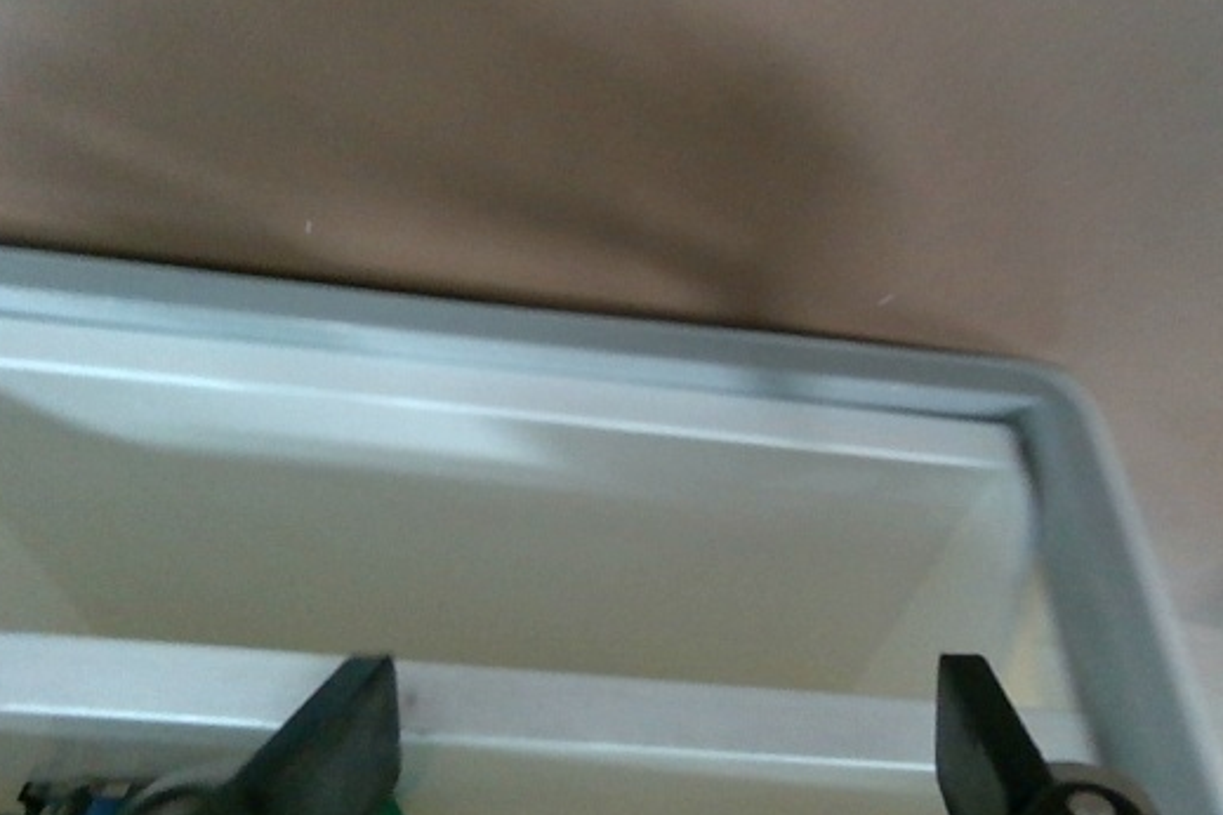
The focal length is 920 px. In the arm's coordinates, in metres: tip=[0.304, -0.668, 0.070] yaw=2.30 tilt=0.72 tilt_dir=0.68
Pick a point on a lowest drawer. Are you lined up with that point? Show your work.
Lowest drawer: at (510, 488)
Spot straight below the gripper: (668, 703)
Error right in the picture ≈ -0.042 m
Error up in the picture ≈ -0.012 m (as if seen from straight overhead; perspective puts the point's pixel above the landing spot)
Picture right, in the arm's axes = (cos(yaw), sin(yaw)) = (cos(2.30), sin(2.30)) = (-0.666, 0.746)
Picture up, in the arm's axes = (-sin(yaw), cos(yaw)) = (-0.746, -0.666)
Move = error right × picture right + error up × picture up = -0.042 × (-0.666, 0.746) + (-0.012) × (-0.746, -0.666) = (0.037, -0.023) m
New position = tip + move = (0.304, -0.668) + (0.037, -0.023) = (0.341, -0.691) m
Distance to move = √(0.037² + (-0.023)²) = 0.044 m
Lined up (within 0.02 m)? 0.044 ≥ 0.02, so no
